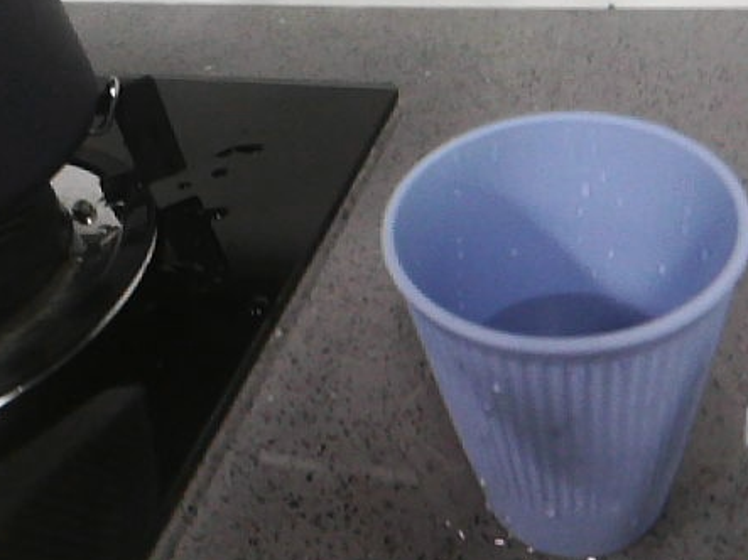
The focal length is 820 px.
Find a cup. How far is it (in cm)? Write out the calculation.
Pixel: (566, 250)
Endpoints: (481, 486), (608, 116)
Size in the image = √((608 - 481)² + (486 - 116)²) = 391 px
Physical size ≈ 10.6 cm
Depth = focal length · physical size / size in the image = 820 · 10.6 / 391 = 22.2 cm
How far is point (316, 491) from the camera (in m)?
0.262
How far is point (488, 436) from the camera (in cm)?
19.5
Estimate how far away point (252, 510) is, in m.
0.259
